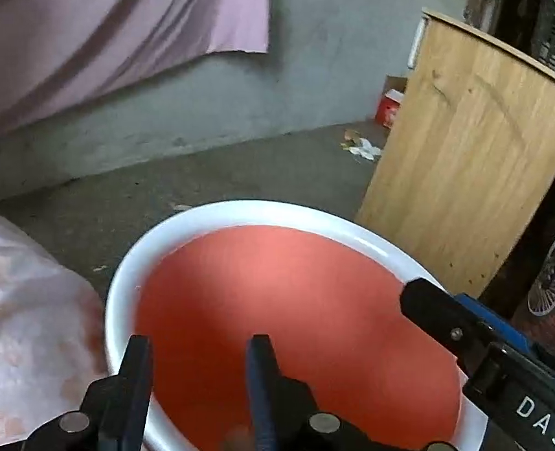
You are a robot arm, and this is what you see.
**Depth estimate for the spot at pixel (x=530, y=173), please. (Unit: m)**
about 0.710 m

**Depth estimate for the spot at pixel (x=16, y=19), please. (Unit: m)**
about 0.663 m

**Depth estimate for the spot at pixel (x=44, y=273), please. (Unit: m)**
about 0.199 m

